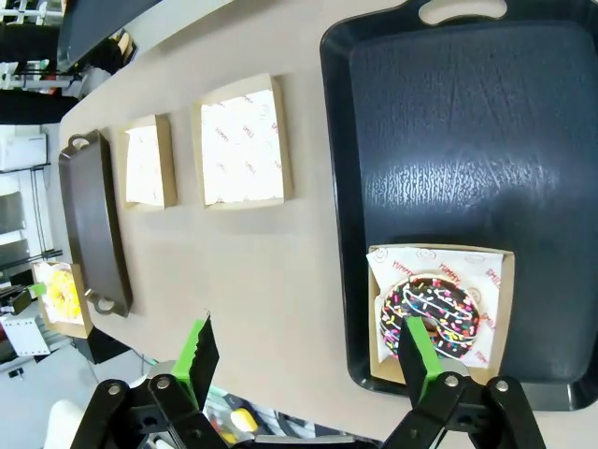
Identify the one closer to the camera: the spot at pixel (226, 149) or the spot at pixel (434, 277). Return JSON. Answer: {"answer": "spot at pixel (434, 277)"}
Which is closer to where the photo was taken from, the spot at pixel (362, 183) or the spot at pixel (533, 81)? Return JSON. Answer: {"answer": "spot at pixel (533, 81)"}
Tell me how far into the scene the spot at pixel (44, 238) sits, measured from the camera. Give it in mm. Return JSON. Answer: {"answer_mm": 3181}
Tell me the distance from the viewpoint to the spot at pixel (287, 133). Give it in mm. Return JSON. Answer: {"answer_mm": 372}
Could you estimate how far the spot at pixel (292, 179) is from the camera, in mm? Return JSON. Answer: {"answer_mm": 380}
